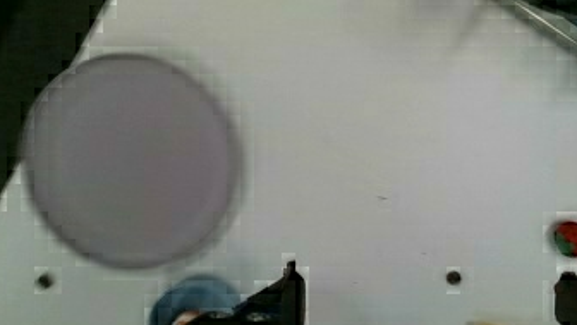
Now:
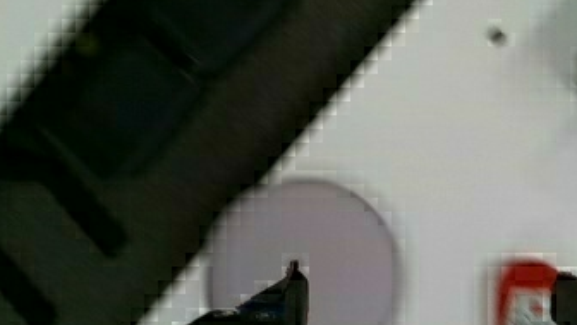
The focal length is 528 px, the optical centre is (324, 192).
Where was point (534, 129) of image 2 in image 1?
out of view
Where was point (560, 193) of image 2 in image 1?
out of view
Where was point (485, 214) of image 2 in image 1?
out of view
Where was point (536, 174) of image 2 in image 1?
out of view
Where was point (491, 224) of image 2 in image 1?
out of view
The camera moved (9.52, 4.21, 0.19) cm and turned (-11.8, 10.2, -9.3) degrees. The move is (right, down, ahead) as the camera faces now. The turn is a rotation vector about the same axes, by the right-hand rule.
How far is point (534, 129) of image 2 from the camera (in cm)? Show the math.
Match in image 1: out of view, so can't triangulate
Depth ≈ 53.0 cm
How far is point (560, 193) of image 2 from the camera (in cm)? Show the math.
Match in image 1: out of view, so can't triangulate
Depth ≈ 53.4 cm
